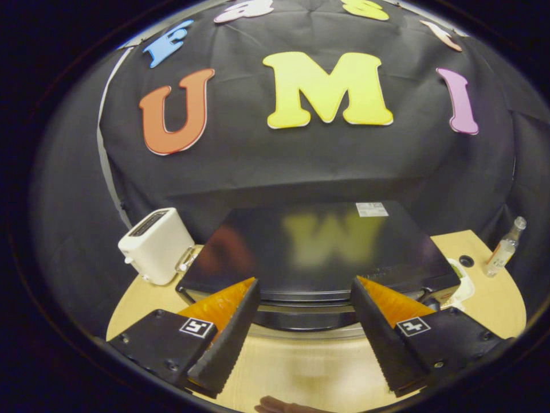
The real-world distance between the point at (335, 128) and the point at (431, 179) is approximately 35.6 cm.
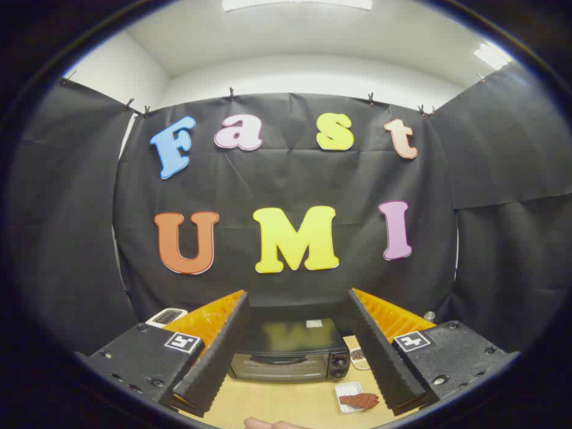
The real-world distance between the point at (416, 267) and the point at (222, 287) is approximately 90.6 cm.
